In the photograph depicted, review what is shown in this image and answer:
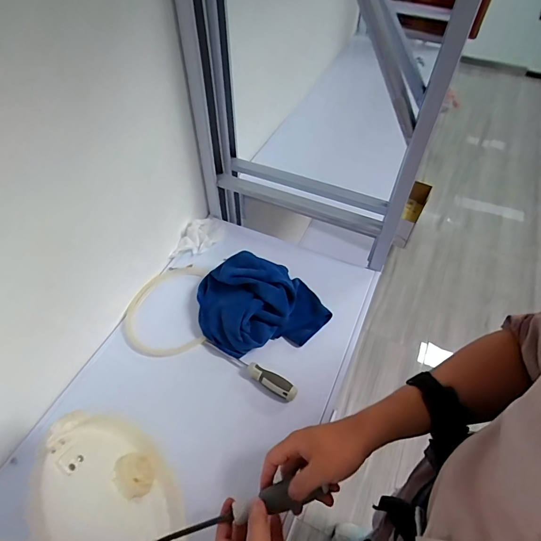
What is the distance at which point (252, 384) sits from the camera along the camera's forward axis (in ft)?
2.012

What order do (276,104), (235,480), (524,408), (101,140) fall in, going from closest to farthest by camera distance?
(524,408) < (235,480) < (101,140) < (276,104)

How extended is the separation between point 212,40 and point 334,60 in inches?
14.89

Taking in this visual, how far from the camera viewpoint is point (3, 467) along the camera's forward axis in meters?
0.534

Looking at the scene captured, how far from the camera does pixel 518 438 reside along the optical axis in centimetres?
27.3

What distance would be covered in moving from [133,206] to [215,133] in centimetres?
22.1

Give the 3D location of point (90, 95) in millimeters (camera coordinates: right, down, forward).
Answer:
(-302, -294, 628)

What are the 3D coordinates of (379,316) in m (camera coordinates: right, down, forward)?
(0.621, 0.263, 2.138)

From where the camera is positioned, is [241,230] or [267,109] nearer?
[241,230]

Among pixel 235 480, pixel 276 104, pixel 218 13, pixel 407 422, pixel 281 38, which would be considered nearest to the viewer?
pixel 407 422

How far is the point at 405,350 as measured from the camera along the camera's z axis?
72.48 inches

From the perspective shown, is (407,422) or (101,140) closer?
(407,422)

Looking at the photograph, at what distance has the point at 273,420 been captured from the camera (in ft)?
1.912

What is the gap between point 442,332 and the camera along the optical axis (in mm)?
2216

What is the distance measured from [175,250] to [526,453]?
0.680 metres

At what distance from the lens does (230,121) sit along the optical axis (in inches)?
30.37

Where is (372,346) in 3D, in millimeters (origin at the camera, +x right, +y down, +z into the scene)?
(476, 355, 1754)

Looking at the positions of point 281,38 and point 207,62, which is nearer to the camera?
point 207,62

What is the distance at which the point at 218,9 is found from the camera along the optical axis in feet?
1.958

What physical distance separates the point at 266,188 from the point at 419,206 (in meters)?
1.455

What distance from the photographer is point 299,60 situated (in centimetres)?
91.4

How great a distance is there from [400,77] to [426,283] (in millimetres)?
1743

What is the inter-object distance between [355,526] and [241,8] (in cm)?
160.9
